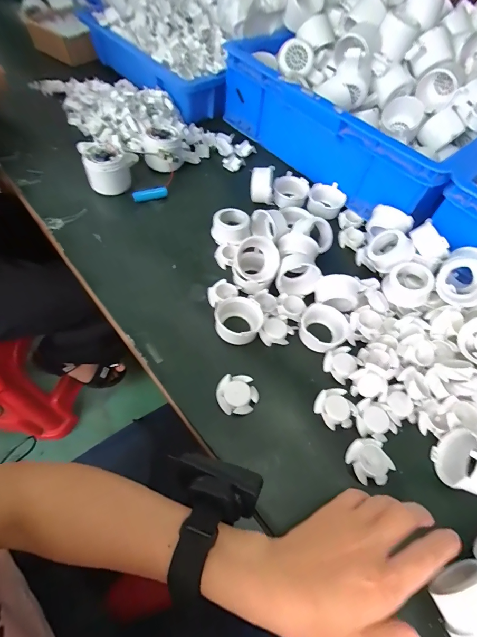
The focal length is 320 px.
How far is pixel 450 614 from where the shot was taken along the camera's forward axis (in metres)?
0.231

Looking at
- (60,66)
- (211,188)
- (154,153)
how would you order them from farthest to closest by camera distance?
(60,66)
(211,188)
(154,153)

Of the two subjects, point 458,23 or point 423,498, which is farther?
point 458,23

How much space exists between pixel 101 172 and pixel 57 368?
59.8 cm

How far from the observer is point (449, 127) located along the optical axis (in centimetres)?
51.3

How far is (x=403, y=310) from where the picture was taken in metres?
0.403

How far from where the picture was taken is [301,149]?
26.11 inches

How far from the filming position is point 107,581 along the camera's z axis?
38.2 centimetres

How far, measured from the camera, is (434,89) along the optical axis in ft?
1.785

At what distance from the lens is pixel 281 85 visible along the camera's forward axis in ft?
1.605

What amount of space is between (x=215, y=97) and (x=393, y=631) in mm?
735

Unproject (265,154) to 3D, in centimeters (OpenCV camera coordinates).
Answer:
(5.0, -30.1, 59.6)

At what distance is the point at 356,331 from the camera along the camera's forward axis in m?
0.387

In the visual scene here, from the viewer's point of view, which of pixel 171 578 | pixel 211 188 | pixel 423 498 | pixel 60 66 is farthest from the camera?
pixel 60 66

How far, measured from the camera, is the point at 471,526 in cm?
29.6

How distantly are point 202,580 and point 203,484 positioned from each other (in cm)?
6.0

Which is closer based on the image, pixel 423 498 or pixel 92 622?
pixel 423 498

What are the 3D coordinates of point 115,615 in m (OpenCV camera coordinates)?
(-0.140, 0.337, 0.369)

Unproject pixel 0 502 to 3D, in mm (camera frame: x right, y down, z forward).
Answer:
(-169, 130, 230)

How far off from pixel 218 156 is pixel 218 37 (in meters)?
0.259

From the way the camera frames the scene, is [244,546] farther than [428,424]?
No

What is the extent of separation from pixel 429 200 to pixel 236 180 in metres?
0.305

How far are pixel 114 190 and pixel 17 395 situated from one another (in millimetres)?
556
